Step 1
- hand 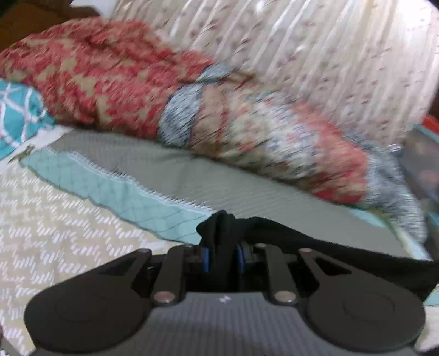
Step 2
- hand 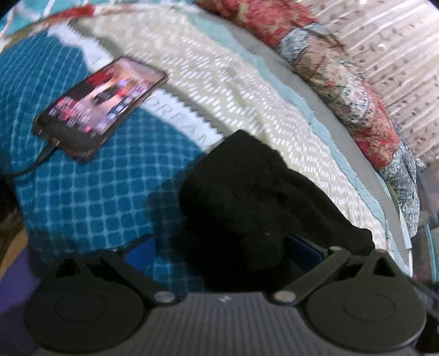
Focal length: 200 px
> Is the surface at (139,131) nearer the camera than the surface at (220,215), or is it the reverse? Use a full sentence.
Of the surface at (139,131) and the surface at (220,215), nearest the camera position is the surface at (220,215).
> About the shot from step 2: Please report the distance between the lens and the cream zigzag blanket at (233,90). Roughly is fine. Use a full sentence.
The distance between the lens and the cream zigzag blanket at (233,90) is 26 cm.
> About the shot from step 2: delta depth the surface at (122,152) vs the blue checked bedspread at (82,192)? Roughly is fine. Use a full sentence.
Subtracting the depth of the blue checked bedspread at (82,192) from that of the surface at (122,152) gives 3 cm.
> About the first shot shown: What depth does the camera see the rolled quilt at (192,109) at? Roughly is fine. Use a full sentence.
The rolled quilt at (192,109) sits 46 cm from the camera.
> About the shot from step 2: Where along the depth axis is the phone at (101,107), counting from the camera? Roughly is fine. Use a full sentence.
From where the picture was taken, the phone at (101,107) is about 15 cm away.
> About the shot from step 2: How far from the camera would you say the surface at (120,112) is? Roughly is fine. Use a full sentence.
The depth of the surface at (120,112) is 16 cm.
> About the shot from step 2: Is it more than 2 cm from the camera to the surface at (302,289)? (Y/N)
Y
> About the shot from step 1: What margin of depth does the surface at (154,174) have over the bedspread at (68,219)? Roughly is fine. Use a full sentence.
The depth gap between the bedspread at (68,219) and the farther surface at (154,174) is 16 cm.
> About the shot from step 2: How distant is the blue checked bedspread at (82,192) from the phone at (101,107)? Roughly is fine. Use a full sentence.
The distance separating the phone at (101,107) and the blue checked bedspread at (82,192) is roughly 8 cm.
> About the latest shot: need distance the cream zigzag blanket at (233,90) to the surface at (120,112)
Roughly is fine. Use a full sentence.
Measured point to point, the cream zigzag blanket at (233,90) and the surface at (120,112) are 16 cm apart.
